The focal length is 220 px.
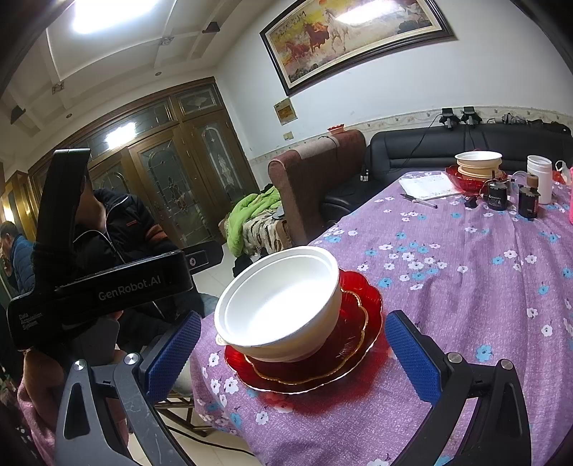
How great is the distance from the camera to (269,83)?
2.207 metres

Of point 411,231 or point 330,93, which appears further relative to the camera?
point 330,93

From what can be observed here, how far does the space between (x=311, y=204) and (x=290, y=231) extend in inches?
10.98

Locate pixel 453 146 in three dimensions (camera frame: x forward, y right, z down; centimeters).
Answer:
(106.8, 108.4, -67.0)

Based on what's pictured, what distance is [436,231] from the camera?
14.70 inches

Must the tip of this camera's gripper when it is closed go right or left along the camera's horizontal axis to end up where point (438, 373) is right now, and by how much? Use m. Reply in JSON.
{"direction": "right", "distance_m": 0.052}

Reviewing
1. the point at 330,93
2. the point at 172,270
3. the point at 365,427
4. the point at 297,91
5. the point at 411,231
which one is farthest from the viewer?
the point at 297,91

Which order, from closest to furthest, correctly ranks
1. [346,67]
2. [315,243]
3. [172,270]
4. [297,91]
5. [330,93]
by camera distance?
[172,270] < [315,243] < [346,67] < [330,93] < [297,91]

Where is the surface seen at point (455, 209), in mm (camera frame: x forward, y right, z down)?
(408, 382, -86)

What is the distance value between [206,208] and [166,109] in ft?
5.701

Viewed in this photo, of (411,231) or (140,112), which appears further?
(140,112)

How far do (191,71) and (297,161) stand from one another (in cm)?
299.8

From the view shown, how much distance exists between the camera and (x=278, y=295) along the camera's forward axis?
28.9 cm

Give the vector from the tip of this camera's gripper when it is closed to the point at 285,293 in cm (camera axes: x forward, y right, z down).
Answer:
(15.6, -0.9, 2.5)

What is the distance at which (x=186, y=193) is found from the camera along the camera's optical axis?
2.891m

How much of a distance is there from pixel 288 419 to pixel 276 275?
0.184m

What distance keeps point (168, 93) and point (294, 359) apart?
3.747 m

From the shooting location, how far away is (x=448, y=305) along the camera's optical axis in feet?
0.748

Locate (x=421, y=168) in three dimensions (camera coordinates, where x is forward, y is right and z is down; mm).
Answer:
(1307, 921, -560)

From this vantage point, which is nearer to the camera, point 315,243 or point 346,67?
point 315,243

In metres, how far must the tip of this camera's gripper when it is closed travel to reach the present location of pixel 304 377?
0.125

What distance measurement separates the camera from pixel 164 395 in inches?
2.63

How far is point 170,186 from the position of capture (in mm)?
2708

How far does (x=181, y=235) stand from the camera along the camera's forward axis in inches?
115.56

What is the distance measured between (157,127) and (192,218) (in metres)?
1.508

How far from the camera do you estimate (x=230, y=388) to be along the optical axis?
229 millimetres

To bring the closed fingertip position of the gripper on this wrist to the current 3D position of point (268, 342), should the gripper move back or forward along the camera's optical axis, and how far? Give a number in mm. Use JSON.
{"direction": "forward", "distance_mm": 41}
